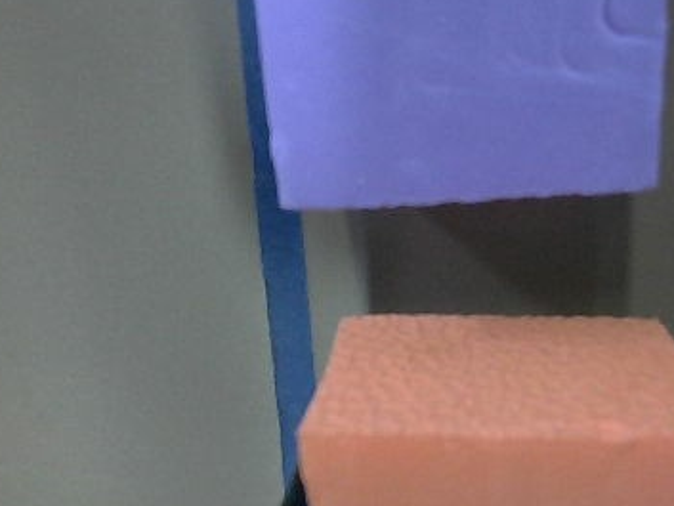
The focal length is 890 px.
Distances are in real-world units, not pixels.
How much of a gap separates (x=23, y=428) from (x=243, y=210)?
8.0 cm

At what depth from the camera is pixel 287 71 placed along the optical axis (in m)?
0.132

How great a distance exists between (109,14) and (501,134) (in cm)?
10.3

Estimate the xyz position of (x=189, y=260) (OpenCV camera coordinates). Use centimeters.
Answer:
(-3.3, 0.2, 21.0)

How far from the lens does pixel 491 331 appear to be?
0.498 feet

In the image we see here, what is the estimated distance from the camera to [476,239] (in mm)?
198

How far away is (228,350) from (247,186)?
0.040m

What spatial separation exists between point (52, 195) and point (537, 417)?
5.23 inches

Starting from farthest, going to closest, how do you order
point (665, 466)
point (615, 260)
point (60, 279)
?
point (60, 279)
point (615, 260)
point (665, 466)

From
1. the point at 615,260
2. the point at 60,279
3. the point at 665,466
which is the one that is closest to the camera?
the point at 665,466

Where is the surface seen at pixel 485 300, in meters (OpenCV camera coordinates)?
(0.034, 0.011, 0.202)

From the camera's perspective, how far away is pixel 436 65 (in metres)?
0.128

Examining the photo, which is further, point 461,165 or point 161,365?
point 161,365

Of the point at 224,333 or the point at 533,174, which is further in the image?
the point at 224,333

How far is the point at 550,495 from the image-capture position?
11.6 cm

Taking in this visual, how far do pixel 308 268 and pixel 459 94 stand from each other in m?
0.085

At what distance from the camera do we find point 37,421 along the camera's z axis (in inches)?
8.99

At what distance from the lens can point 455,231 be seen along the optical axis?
0.199m

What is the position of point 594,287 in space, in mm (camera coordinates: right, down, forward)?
(58, 8, 198)

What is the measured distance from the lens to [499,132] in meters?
0.130

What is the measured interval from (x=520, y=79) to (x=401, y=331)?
1.92 inches

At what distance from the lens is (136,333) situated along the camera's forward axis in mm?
217

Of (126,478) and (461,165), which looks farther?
(126,478)
